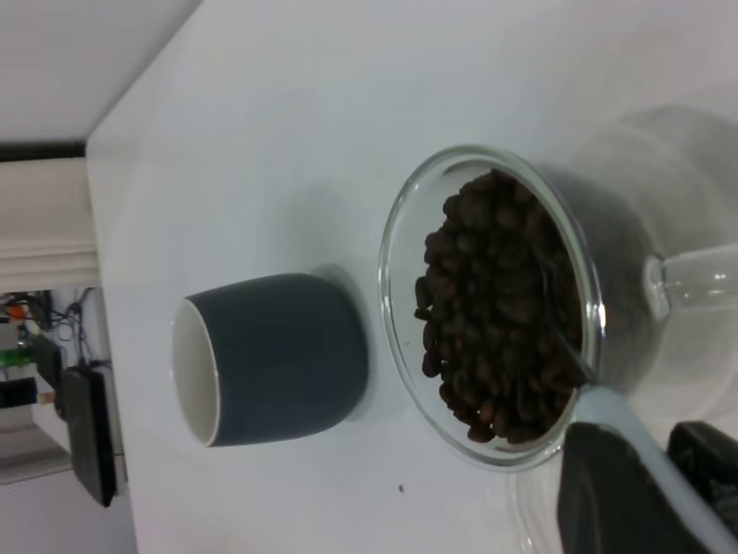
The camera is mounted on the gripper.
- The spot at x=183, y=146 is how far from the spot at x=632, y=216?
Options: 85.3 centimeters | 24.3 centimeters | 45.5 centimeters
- 45.5 centimeters
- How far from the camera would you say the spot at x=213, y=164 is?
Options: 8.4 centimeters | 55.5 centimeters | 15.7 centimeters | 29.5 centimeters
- 55.5 centimeters
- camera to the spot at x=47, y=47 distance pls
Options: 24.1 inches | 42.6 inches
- 24.1 inches
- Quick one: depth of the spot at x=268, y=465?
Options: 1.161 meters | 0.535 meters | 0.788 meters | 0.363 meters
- 0.535 meters
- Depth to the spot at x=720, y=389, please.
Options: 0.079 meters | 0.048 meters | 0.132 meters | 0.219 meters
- 0.219 meters
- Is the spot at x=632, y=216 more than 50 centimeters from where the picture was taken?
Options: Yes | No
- No
